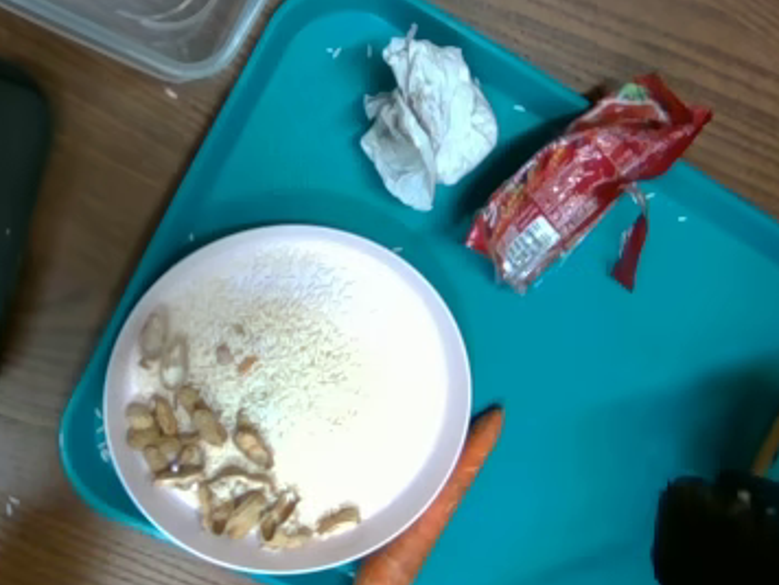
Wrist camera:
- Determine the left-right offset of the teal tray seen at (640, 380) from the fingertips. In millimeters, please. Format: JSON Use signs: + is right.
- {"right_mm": 183}
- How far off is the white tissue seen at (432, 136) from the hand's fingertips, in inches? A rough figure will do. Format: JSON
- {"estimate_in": 10}
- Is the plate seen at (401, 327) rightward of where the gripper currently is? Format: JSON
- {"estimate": true}
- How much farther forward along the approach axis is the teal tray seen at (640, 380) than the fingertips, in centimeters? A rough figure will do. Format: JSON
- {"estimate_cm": 26}
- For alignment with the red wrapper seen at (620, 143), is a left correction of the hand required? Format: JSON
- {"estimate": false}
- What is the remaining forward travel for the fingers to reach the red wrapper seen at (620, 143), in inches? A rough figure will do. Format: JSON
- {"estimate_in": 10}
